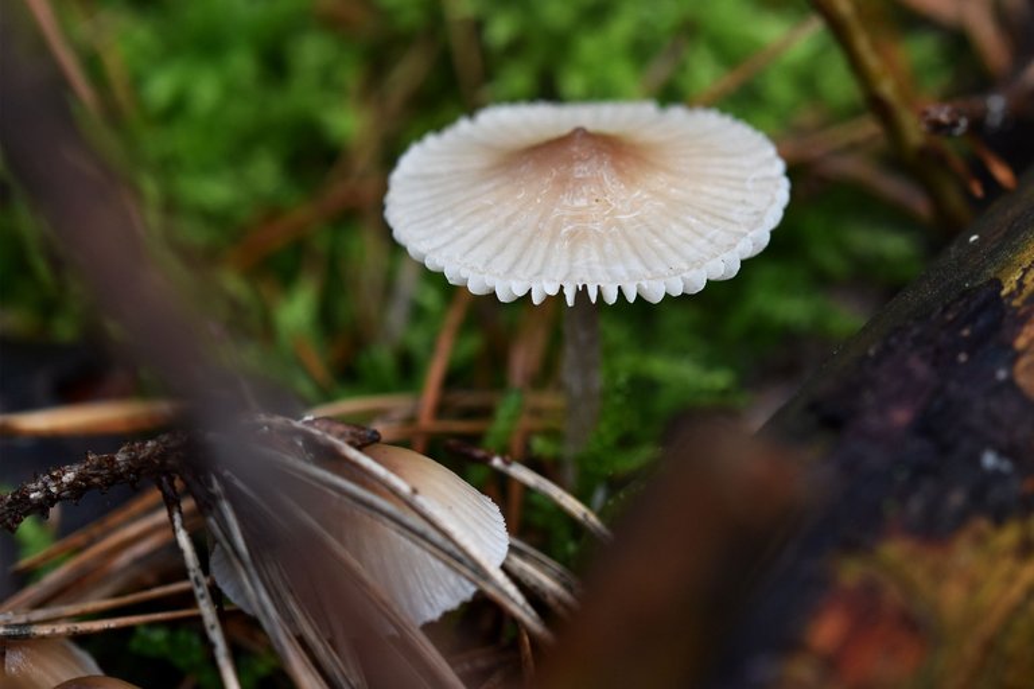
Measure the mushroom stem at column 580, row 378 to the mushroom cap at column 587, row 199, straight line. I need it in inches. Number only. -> 0.6
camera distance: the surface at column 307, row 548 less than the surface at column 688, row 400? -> Yes
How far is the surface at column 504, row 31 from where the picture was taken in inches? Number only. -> 4.5
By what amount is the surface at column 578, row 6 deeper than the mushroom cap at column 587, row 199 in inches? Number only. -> 1.4
